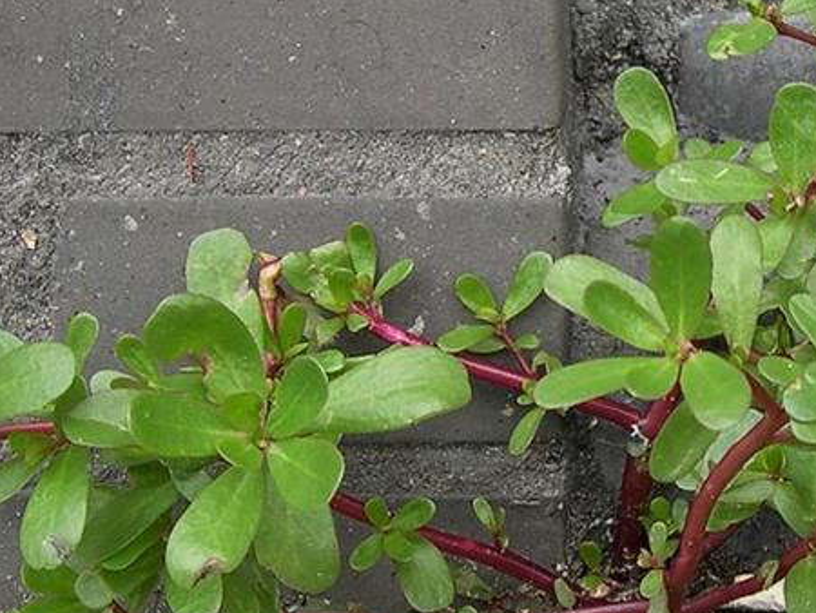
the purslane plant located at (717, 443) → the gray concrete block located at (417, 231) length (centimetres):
8.5
